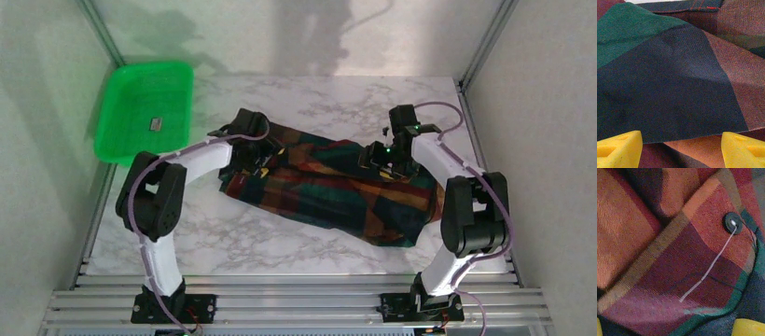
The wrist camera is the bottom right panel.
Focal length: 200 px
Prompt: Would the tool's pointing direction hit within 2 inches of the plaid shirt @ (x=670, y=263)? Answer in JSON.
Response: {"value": true}

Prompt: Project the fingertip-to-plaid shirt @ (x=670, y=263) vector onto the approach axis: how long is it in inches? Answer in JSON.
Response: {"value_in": 0.4}

